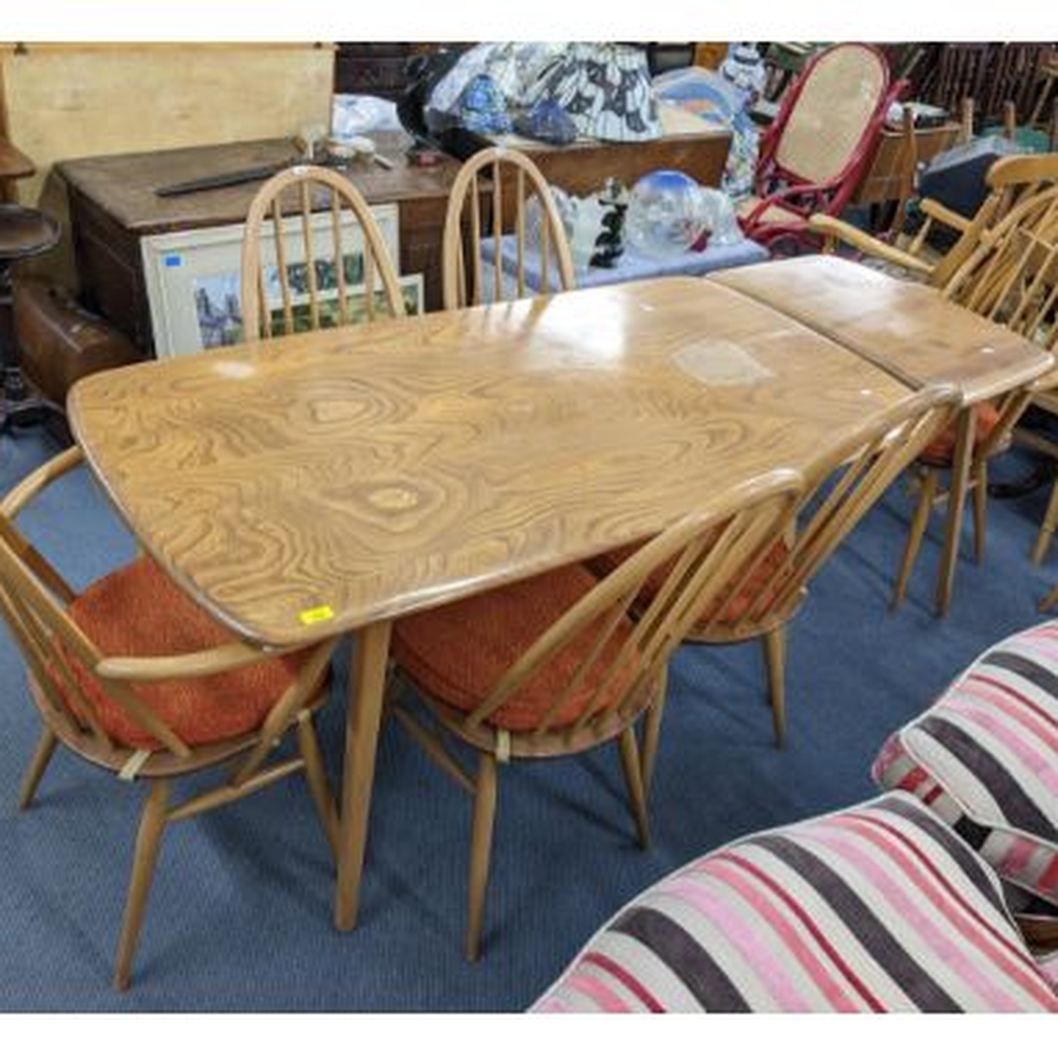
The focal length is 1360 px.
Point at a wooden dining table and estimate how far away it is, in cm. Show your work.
Position in the image: (452, 458)
Endpoints: (137, 533), (909, 383)
Size in the image = √((909 − 137)² + (533 − 383)²) = 786 px
Real size ≈ 129.0 cm
Depth = focal length × real size ÷ size in the image = 1360 × 129.0 ÷ 786 = 223.2 cm
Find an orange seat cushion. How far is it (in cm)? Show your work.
Position in the image: (164, 632)
Endpoints: (78, 596), (258, 724)
Size in the image = √((258 − 78)² + (724 − 596)²) = 221 px
Real size ≈ 35.9 cm
Depth = focal length × real size ÷ size in the image = 1360 × 35.9 ÷ 221 = 220.9 cm
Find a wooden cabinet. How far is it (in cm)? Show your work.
Position in the image: (142, 214)
Endpoints: (73, 225), (447, 195)
Size in the image = √((447 − 73)² + (225 − 195)²) = 375 px
Real size ≈ 95.4 cm
Depth = focal length × real size ÷ size in the image = 1360 × 95.4 ÷ 375 = 346.0 cm
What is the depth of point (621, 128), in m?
4.128
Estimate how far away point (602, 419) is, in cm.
234.0
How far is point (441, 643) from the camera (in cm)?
225.0
